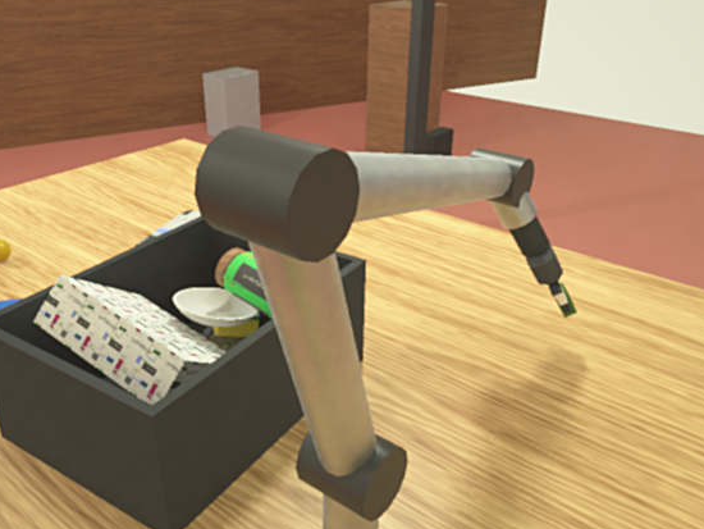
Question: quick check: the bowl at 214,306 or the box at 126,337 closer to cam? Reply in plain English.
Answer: The box is nearer the lens.

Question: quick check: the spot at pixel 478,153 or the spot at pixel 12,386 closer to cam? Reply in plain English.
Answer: The spot at pixel 12,386 is nearer the lens.

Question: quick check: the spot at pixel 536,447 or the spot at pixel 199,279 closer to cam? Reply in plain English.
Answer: The spot at pixel 536,447 is nearer the lens.

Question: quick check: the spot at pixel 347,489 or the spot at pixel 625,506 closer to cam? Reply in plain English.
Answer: The spot at pixel 347,489 is nearer the lens.

